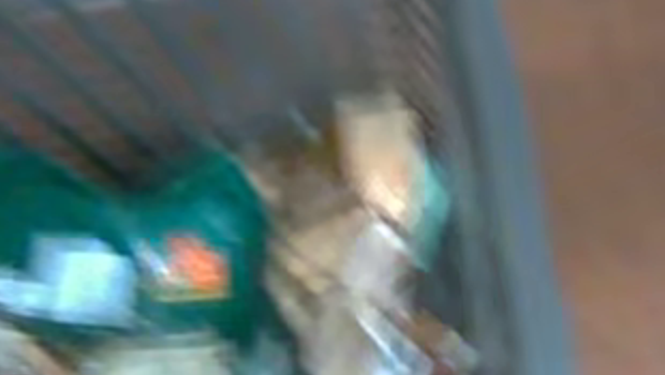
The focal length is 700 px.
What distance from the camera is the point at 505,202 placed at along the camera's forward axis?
25.1cm

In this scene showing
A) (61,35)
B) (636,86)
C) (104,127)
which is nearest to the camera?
(61,35)

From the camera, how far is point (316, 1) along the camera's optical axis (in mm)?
395

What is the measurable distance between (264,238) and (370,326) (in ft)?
0.293

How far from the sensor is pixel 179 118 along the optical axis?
0.501 m

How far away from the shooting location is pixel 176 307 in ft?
1.401

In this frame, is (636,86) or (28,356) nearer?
(28,356)

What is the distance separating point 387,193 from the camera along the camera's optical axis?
0.457 metres

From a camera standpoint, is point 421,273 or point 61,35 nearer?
point 61,35

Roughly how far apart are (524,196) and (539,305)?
0.041 meters

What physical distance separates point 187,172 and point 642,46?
1.233ft

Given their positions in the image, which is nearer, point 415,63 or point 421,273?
point 415,63

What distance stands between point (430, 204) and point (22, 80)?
10.46 inches

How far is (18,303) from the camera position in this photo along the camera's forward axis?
1.528 feet

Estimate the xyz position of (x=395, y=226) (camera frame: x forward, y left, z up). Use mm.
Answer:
(453, -43, -25)

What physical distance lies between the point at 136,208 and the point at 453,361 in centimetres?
23.2

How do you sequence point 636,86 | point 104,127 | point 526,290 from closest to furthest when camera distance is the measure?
point 526,290
point 104,127
point 636,86

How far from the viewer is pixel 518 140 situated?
0.259 metres

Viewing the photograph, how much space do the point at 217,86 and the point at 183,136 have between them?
0.213 feet

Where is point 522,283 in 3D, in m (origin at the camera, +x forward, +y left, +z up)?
(0.240, -0.068, -0.034)

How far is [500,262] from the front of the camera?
251mm

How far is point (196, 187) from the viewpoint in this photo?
0.439 meters

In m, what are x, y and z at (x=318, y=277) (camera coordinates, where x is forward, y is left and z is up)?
(0.467, 0.007, -0.060)
